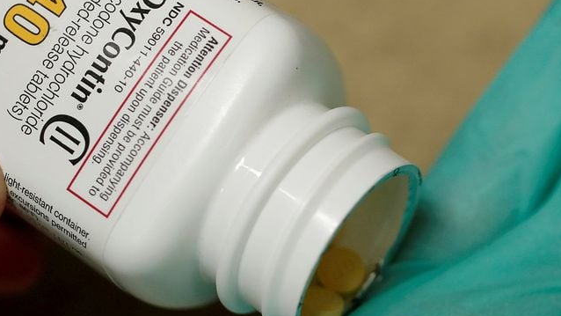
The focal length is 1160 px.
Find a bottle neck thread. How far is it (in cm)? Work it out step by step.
Position in the image: (300, 209)
Edge pixels: (219, 297), (368, 129)
Size in pixels = √((368 - 219)² + (297 - 129)²) = 225 px
Actual size ≈ 2.9 cm
Depth = focal length · actual size / size in pixels = 1160 · 2.9 / 225 = 15.0 cm
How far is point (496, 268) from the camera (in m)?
0.173
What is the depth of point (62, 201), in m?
0.148
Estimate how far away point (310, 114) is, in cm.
15.0
